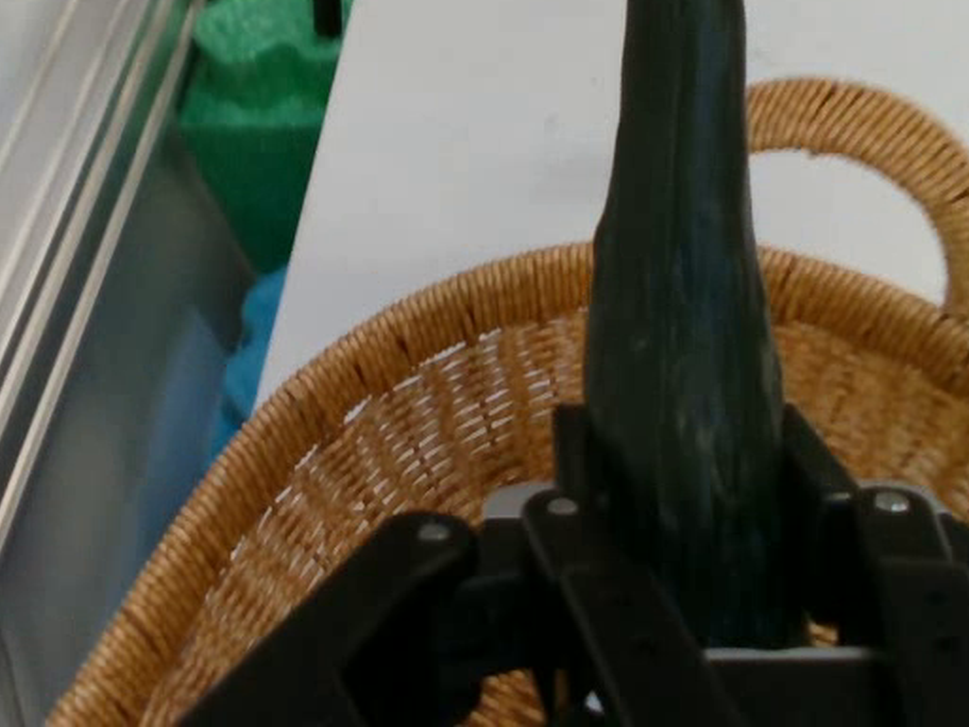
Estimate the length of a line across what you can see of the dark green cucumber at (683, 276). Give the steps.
Actual span ≈ 2.5 cm
Edge pixels: (593, 283), (760, 271)
Apparent span = sqrt((760 - 593)^2 + (283 - 271)^2) = 167 px
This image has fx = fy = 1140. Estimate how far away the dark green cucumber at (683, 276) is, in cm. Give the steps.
Depth = focal length * actual span / apparent span = 1140 * 2.5 / 167 = 17.1 cm
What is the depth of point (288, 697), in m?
0.10
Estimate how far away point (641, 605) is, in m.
0.11
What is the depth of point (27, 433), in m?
0.52
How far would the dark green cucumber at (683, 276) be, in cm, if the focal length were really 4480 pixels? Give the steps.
Depth = focal length * actual span / apparent span = 4480 * 2.5 / 167 = 67.1 cm
